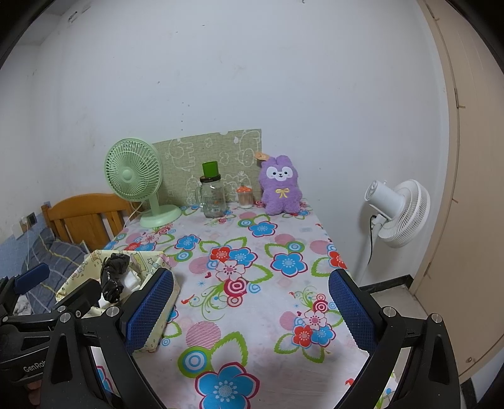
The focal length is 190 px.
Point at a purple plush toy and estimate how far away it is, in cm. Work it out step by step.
Position in the image: (282, 195)
Edge pixels: (262, 188), (297, 183)
Apparent size = sqrt((297 - 262)^2 + (188 - 183)^2) = 35 px
Real size ≈ 12.1 cm
Depth = focal length * real size / apparent size = 190 * 12.1 / 35 = 65.7 cm
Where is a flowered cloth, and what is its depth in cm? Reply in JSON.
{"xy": [256, 333], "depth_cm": 26.5}
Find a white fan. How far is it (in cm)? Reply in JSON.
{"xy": [403, 208], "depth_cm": 56.4}
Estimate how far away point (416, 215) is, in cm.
48.5
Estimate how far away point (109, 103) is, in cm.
59.2
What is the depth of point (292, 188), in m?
0.64
